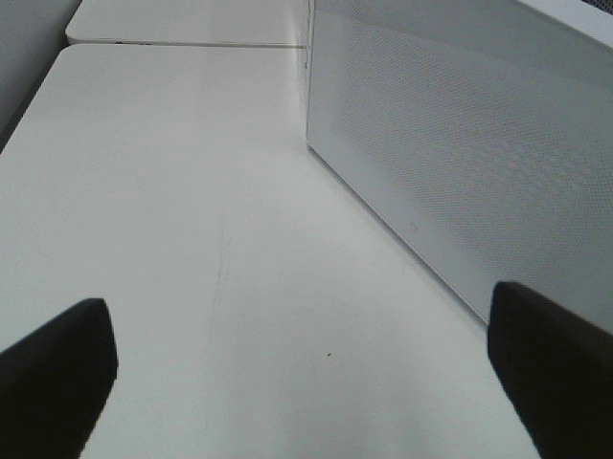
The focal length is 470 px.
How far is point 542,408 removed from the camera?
10.0 centimetres

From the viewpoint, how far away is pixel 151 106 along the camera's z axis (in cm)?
59.4

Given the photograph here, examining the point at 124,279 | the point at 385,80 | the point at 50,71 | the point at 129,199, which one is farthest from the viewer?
the point at 50,71

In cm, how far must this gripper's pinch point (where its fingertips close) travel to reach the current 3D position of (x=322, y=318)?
29.1

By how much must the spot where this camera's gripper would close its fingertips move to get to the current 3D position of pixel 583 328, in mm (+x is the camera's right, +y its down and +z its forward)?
(55, -8, -27)

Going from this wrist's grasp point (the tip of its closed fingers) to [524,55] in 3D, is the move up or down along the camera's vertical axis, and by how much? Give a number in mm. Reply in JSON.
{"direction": "up", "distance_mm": 119}

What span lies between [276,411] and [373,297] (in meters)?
0.13

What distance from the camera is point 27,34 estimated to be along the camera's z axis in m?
0.63

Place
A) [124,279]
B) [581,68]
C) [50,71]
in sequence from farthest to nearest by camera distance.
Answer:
[50,71] > [124,279] > [581,68]

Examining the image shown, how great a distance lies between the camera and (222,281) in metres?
0.43

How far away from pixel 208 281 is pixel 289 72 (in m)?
0.35

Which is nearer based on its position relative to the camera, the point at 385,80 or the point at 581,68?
the point at 581,68

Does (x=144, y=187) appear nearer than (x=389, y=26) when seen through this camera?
No

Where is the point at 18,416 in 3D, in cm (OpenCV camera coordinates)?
(-5.0, 3.6, 8.3)

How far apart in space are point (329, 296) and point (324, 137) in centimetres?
17.9

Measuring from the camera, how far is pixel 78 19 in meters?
0.73

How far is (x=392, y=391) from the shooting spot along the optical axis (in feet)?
1.20

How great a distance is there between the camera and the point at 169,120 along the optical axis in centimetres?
57.6

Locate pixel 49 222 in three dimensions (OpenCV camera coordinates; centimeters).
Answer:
(-25.0, 1.3, 46.6)

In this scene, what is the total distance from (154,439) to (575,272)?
0.30 meters

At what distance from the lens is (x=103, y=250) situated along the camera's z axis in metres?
0.45

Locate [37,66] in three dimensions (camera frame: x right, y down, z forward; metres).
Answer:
(-0.367, -0.196, 0.658)

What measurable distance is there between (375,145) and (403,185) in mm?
45

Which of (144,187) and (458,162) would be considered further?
(144,187)

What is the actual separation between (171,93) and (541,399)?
1.935ft

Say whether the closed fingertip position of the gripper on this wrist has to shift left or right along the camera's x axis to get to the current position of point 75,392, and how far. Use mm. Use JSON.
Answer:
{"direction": "left", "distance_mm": 49}

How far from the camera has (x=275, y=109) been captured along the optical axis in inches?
23.55
